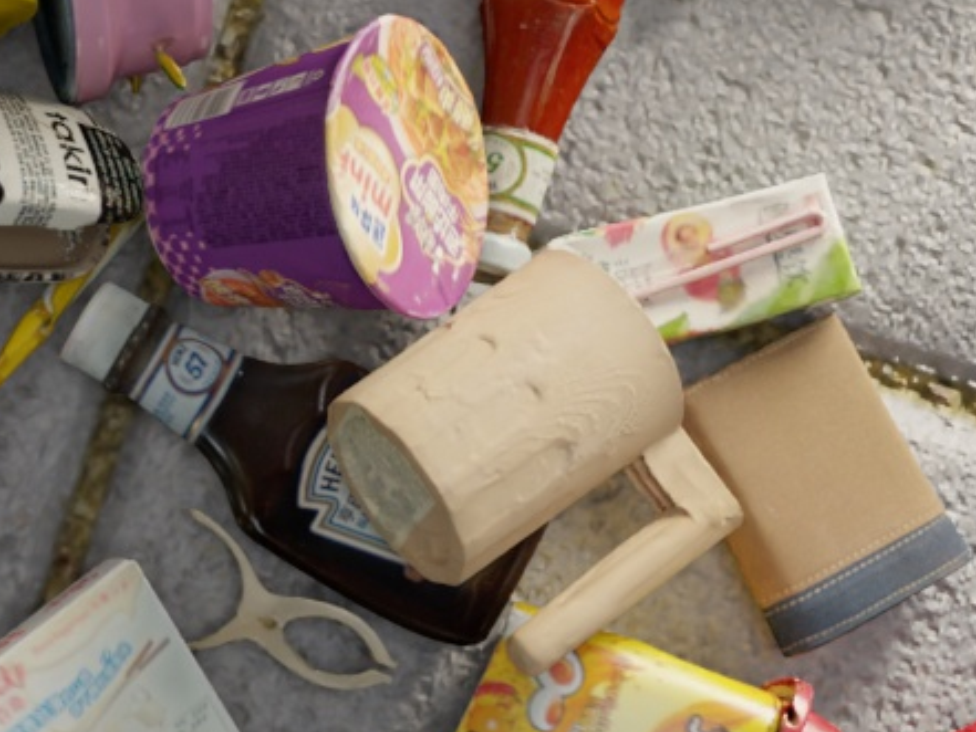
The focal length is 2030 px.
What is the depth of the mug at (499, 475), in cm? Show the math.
Opposite edges: (397, 555), (671, 354)
Real size ≈ 12.3 cm
Size in pixels = √((671 - 397)² + (555 - 354)²) = 340 px
Distance = focal length · real size / size in pixels = 2030 · 12.3 / 340 = 73.4 cm
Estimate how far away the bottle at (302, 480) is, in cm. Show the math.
Opposite edges: (108, 283), (486, 640)
Real size ≈ 20.1 cm
Size in pixels = √((486 - 108)² + (640 - 283)²) = 520 px
Distance = focal length · real size / size in pixels = 2030 · 20.1 / 520 = 78.5 cm
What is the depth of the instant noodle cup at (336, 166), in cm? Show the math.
Opposite edges: (141, 173), (488, 173)
Real size ≈ 13.0 cm
Size in pixels = 488 - 141 = 347 px
Distance = focal length · real size / size in pixels = 2030 · 13.0 / 347 = 76.1 cm
